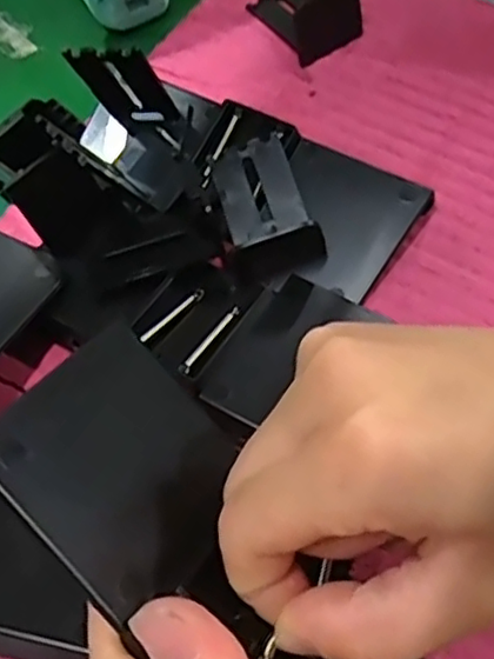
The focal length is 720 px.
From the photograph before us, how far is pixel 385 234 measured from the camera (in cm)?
31.2

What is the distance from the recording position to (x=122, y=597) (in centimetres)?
17.2

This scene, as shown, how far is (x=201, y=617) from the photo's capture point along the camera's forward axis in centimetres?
16.7

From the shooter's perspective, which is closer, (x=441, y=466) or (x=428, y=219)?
(x=441, y=466)

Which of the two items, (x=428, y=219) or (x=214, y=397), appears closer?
(x=214, y=397)

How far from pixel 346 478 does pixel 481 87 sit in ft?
0.871

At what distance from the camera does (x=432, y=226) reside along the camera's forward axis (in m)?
0.320

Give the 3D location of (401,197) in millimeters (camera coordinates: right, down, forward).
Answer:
(68, -58, 312)

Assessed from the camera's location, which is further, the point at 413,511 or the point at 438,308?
the point at 438,308

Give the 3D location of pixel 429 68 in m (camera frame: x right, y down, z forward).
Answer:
(0.092, -0.131, 0.359)

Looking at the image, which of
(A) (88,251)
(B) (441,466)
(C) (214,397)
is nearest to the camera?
(B) (441,466)

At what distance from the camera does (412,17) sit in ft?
1.242

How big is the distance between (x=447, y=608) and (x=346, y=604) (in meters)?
0.023

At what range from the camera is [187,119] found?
1.109ft

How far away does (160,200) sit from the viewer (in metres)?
0.317

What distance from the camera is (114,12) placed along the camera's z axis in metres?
0.390

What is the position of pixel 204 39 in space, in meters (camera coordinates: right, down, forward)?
(-0.023, -0.154, 0.383)

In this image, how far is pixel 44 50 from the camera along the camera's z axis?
15.88 inches

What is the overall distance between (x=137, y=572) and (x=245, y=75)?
271 mm

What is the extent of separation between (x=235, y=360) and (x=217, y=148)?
3.88 inches

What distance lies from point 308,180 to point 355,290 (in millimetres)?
58

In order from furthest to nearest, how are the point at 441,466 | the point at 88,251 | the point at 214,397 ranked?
the point at 88,251 > the point at 214,397 > the point at 441,466

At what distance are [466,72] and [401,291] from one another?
0.425 ft
